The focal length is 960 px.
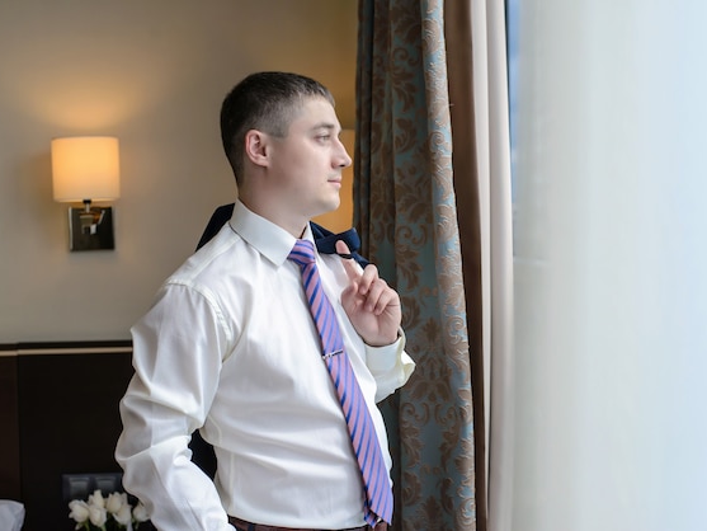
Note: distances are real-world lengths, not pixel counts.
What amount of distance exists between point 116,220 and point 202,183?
338 mm

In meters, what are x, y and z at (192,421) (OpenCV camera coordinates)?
(-0.24, 0.23, 1.44)

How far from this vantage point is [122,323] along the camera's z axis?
347cm

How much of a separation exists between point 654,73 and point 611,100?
133 mm

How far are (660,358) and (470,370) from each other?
69cm

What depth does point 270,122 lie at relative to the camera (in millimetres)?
1598

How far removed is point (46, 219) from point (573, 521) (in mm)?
2290

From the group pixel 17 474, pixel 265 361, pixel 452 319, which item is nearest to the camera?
pixel 265 361

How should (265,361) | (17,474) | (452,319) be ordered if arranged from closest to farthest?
(265,361) → (452,319) → (17,474)

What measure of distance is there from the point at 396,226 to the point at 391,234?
147 mm

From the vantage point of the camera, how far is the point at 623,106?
166 cm

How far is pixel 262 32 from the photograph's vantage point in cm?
350

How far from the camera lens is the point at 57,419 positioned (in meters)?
3.35

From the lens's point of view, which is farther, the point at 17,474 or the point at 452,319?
the point at 17,474

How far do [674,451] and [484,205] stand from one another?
0.84 meters

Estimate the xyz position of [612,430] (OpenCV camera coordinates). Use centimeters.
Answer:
(47, 30, 173)

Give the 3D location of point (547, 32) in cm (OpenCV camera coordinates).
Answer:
(40, -47, 196)

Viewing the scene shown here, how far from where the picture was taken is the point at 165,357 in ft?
4.63

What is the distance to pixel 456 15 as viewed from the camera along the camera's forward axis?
7.26ft

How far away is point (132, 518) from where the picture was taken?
3050mm

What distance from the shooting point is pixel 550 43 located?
6.38ft

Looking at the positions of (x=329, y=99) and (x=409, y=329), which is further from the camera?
(x=409, y=329)
